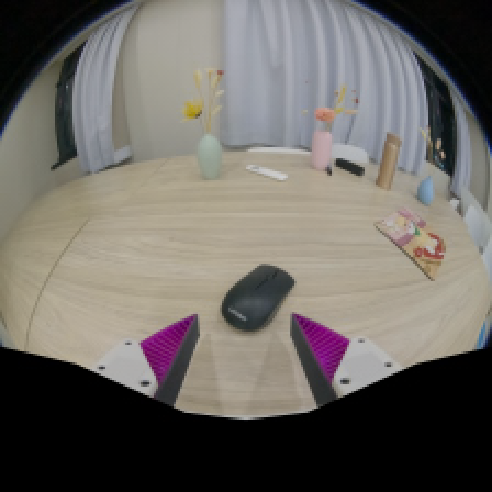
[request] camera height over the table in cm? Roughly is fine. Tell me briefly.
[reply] The lens's height over the table is 22 cm.
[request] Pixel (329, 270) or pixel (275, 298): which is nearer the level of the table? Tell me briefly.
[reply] Of pixel (329, 270) and pixel (275, 298), pixel (329, 270) is lower.
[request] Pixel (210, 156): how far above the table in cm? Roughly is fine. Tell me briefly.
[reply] Pixel (210, 156) is 8 cm above the table.
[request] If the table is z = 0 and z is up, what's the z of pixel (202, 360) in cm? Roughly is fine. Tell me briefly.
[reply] Pixel (202, 360) is 0 cm above the table.
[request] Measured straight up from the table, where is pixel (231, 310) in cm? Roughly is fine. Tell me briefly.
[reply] Relative to the table, the height of pixel (231, 310) is 3 cm.
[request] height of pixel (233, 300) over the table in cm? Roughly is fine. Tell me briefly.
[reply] Measured up from the table, pixel (233, 300) is at 3 cm.
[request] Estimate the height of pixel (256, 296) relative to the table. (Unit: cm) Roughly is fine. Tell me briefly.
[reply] Measured up from the table, pixel (256, 296) is at 3 cm.
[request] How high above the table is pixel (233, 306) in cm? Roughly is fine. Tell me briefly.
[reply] Measured up from the table, pixel (233, 306) is at 3 cm.
